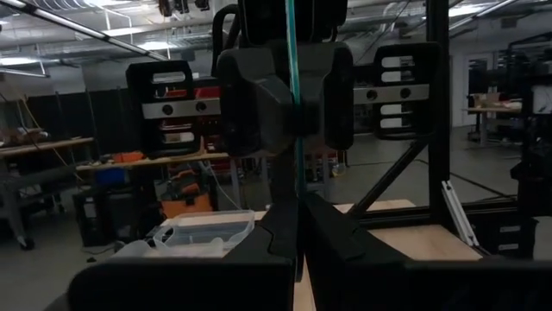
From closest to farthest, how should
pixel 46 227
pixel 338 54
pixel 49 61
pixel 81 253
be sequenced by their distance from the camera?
pixel 338 54, pixel 81 253, pixel 46 227, pixel 49 61

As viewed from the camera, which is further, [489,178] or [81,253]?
[489,178]

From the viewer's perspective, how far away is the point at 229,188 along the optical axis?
346.8 centimetres

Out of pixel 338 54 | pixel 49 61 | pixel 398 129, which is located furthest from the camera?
pixel 49 61

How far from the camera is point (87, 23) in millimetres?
4113

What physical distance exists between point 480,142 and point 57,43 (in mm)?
7394

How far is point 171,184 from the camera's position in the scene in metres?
2.83

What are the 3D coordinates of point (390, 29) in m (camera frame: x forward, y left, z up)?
(4.831, -1.962, 2.231)

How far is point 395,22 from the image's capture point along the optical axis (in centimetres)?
478.1

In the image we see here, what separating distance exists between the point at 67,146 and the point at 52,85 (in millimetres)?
1908

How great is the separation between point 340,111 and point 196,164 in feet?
10.85

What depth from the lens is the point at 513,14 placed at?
452.3 cm

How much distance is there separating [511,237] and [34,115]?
18.310 feet

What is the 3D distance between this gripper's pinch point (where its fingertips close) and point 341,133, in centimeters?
6.3

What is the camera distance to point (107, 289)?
35mm

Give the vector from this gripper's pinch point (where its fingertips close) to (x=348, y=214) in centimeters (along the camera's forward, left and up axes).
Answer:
(60.2, -16.9, -12.5)

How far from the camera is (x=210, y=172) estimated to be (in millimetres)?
3188

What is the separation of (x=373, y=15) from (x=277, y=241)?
18.384 ft

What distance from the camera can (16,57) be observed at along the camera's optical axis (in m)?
4.43

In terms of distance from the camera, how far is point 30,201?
3029 millimetres

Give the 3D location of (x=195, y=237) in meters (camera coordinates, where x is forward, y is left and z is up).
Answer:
(0.702, 0.208, -0.199)

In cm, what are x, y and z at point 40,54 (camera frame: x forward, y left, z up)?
(452.2, 389.1, 168.6)

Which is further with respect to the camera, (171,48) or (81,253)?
(171,48)

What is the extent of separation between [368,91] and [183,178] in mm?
2915

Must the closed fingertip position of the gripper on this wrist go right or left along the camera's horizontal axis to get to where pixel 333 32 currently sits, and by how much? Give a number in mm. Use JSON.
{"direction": "right", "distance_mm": 27}

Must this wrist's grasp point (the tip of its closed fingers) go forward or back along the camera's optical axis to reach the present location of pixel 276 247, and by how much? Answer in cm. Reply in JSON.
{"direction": "back", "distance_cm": 4.7}

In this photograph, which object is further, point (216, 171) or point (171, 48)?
point (171, 48)
